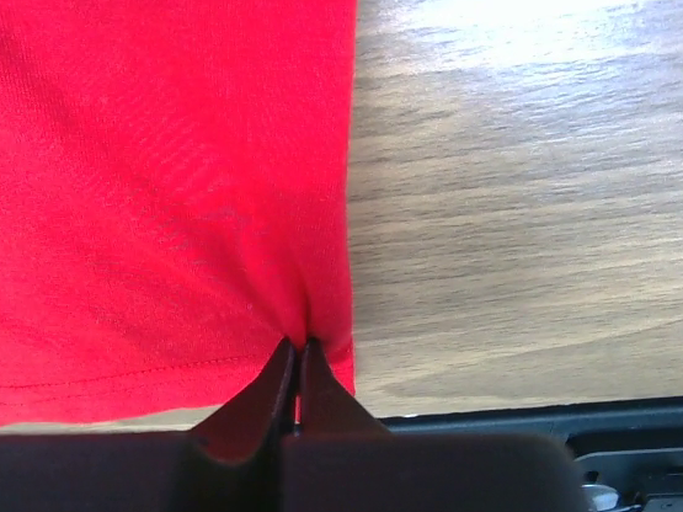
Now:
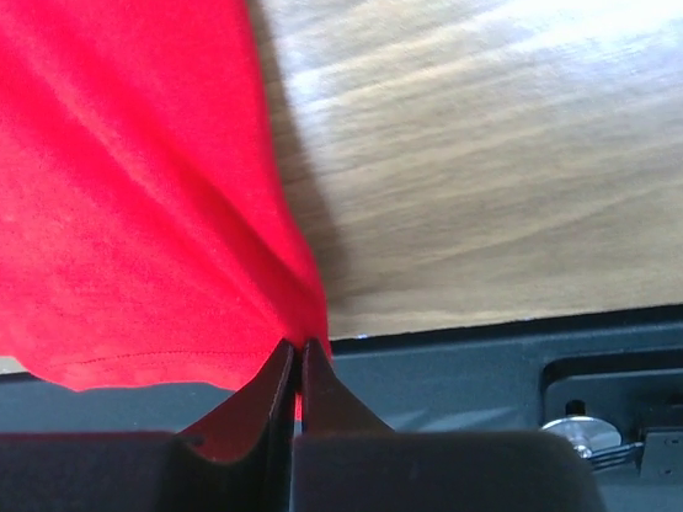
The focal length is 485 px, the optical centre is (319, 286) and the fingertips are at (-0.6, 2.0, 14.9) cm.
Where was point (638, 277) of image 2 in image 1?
[668, 375]
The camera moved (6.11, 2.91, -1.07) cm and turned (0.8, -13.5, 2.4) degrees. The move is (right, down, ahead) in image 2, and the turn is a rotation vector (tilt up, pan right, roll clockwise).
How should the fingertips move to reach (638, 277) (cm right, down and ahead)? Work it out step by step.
Match in image 1: (668, 375)
Lens distortion: small
Corrected for the turn = (668, 375) rotated by (-0.8, 13.5, -2.4) degrees = (888, 384)
Parallax in x = 888 - 638 = 250 px
Pixels from centre = 888 - 319 = 569 px
Depth = (focal length * move right - pixels from centre * move ahead) / parallax = (485 * 6.11 - 569 * (-1.07)) / 250 = (2963.35 - (-608.83)) / 250 = 3572.18 / 250 = 14.3 cm
Right of the camera = (x - centre x) * depth / focal length = (638 - 319) * 14.3 / 485 = 9.4 cm
Down from the camera = (y - centre y) * depth / focal length = (277 - 286) * 14.3 / 485 = -0.3 cm
Offset = (right, down, depth) - fingertips = (9.4, -0.3, 14.3) - (-0.6, 2.0, 14.9) = (10.0, -2.3, -0.6) cm
Would closing now pinch that exact spot? no
